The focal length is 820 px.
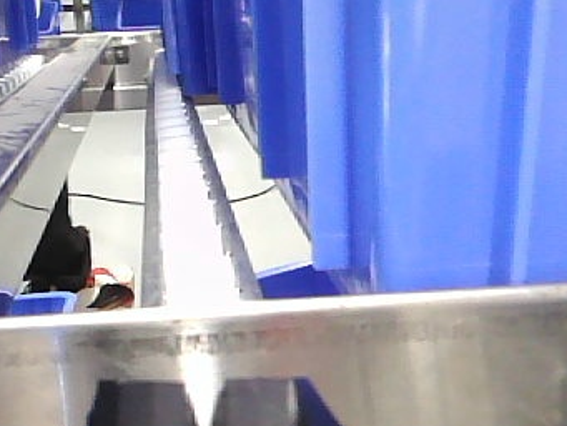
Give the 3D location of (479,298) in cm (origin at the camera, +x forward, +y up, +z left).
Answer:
(19.0, -1.9, -4.4)

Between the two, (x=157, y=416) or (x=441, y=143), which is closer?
(x=157, y=416)

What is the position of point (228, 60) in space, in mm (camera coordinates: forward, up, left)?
(481, 90, 32)

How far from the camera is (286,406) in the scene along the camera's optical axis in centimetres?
10.2

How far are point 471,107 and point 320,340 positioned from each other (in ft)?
0.219

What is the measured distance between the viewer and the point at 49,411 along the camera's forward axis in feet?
0.626

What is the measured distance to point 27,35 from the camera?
98.7 centimetres

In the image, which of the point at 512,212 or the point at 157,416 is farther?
the point at 512,212

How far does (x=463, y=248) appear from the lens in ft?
0.606

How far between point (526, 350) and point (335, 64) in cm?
8.5

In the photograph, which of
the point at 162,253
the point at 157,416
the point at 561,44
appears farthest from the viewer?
the point at 162,253

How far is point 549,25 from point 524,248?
0.046 meters

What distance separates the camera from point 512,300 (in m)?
0.199

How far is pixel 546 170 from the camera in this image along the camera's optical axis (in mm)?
178

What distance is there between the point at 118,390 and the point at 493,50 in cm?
10.9

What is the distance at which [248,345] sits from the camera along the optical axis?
200 mm

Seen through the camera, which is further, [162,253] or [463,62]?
[162,253]

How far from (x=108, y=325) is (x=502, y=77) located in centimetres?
10.1

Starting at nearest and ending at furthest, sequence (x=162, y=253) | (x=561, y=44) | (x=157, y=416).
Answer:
1. (x=157, y=416)
2. (x=561, y=44)
3. (x=162, y=253)

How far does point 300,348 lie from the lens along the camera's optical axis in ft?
0.659

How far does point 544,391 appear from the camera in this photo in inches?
8.32

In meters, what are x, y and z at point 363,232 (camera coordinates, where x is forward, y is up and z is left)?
(0.195, -0.004, -0.018)

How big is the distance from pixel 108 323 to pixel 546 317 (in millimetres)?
106
